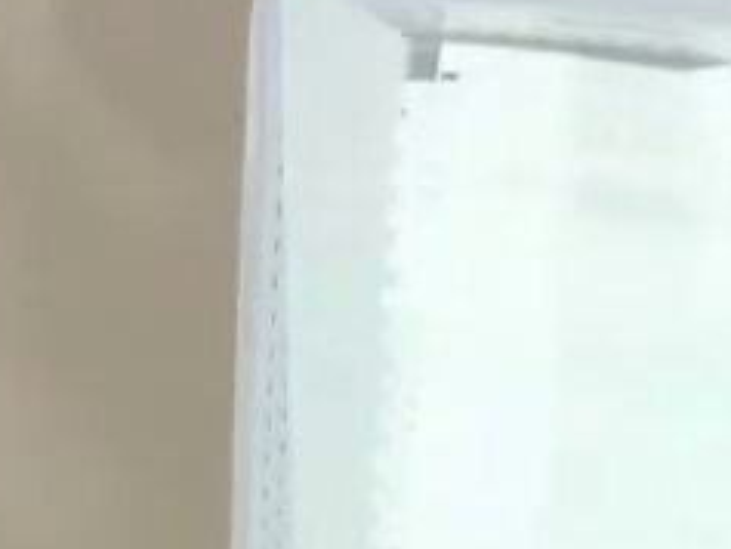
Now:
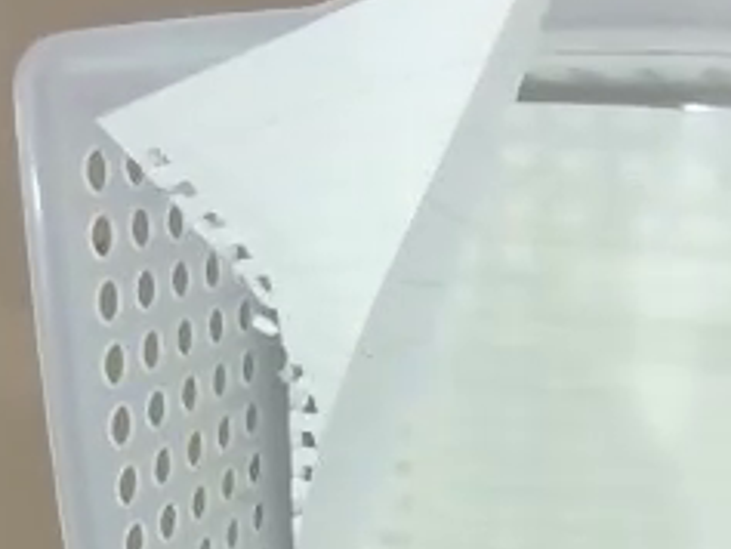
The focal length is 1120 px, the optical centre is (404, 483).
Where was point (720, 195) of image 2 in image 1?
[638, 119]
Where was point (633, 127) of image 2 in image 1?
[590, 75]
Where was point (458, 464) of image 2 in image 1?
[463, 272]
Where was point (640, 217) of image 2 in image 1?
[589, 128]
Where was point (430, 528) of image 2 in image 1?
[440, 314]
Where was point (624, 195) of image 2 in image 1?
[581, 114]
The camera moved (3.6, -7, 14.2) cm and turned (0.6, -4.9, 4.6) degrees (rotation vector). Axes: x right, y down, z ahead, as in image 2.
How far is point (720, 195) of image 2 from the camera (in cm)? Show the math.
In image 1: (638, 119)
Lens distortion: too large to triangulate
Depth ≈ 21.5 cm
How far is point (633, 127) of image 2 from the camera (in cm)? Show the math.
In image 1: (590, 75)
Lens distortion: too large to triangulate
Depth ≈ 21.5 cm
